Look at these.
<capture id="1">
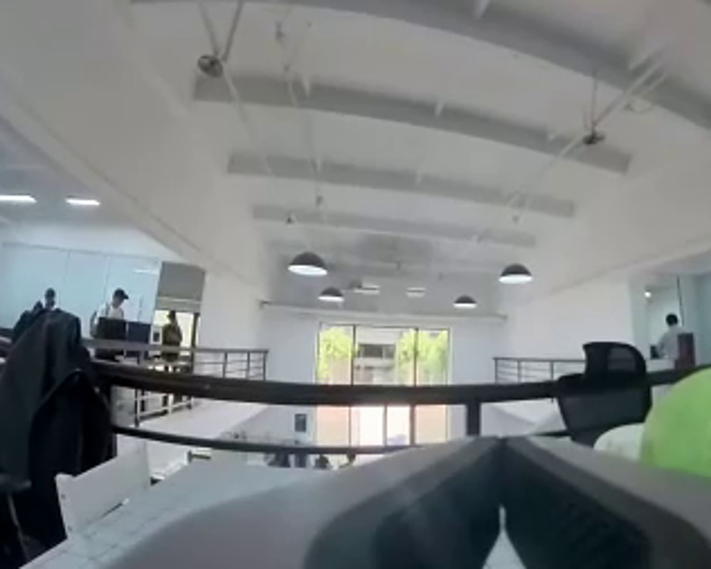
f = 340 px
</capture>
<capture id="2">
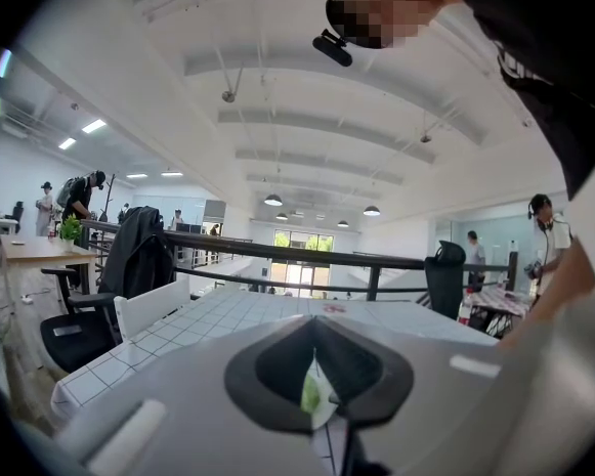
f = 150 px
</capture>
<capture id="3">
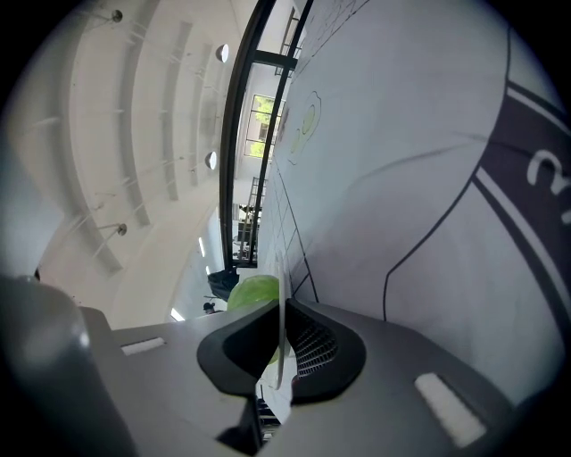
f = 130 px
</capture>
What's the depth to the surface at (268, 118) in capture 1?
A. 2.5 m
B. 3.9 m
B
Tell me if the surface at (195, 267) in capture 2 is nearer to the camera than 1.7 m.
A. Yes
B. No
B
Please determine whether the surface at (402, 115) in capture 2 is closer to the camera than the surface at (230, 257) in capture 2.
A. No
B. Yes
B
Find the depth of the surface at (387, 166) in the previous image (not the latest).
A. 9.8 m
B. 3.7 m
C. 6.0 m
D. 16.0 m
B
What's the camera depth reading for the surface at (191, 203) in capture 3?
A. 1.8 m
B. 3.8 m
B
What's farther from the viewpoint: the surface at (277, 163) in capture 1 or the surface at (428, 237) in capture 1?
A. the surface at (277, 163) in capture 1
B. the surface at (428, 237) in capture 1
B
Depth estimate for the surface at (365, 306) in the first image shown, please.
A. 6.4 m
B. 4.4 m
A
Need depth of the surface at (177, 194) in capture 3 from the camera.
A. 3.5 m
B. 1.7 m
A
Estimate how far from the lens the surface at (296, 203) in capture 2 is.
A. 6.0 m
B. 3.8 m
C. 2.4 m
A
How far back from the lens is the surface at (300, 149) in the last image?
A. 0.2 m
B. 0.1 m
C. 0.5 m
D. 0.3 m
A
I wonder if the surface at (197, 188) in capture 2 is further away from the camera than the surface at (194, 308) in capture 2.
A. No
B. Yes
B
